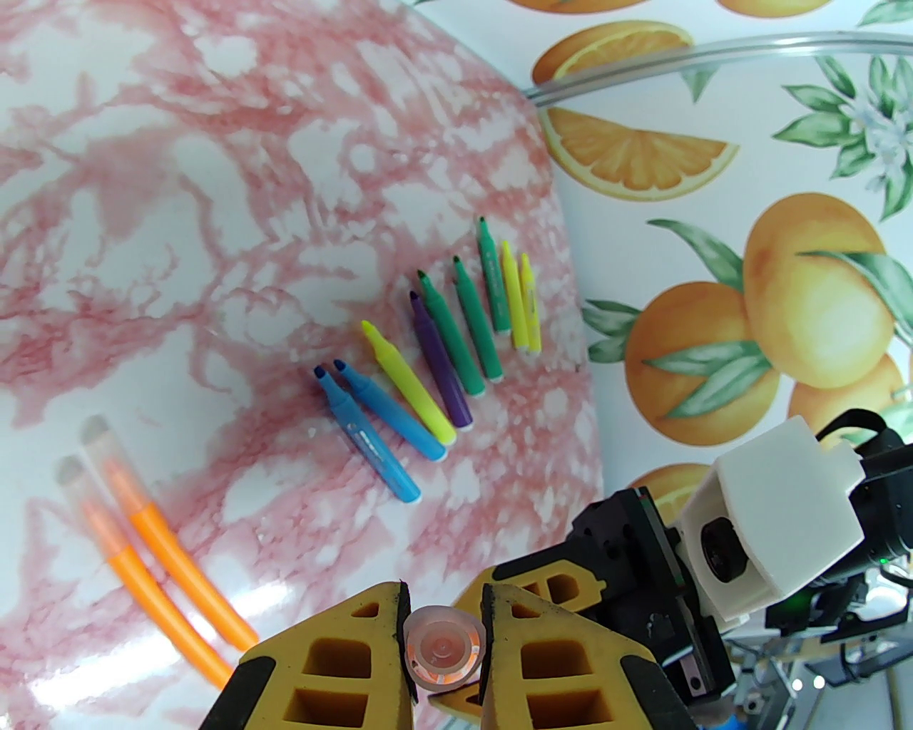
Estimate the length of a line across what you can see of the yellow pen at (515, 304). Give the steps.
Physical size ≈ 11.8 cm
Edges: (506, 240), (522, 348)
Size in the image = √((522 − 506)² + (348 − 240)²) = 109 px
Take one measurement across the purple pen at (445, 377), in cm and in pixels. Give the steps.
Physical size ≈ 11.9 cm
Edges: (410, 293), (467, 429)
Size in the image = √((467 − 410)² + (429 − 293)²) = 147 px
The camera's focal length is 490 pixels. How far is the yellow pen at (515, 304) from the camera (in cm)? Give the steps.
Distance = focal length × physical size / size in the image = 490 × 11.8 / 109 = 53.0 cm
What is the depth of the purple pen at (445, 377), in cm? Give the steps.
Distance = focal length × physical size / size in the image = 490 × 11.9 / 147 = 39.7 cm
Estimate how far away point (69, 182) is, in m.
0.15
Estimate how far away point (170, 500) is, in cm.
19.1
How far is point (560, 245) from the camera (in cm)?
70.3
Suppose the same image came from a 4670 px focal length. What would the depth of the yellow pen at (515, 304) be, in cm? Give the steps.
Distance = focal length × physical size / size in the image = 4670 × 11.8 / 109 = 505.6 cm
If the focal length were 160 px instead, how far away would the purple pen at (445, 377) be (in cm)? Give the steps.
Distance = focal length × physical size / size in the image = 160 × 11.9 / 147 = 13.0 cm
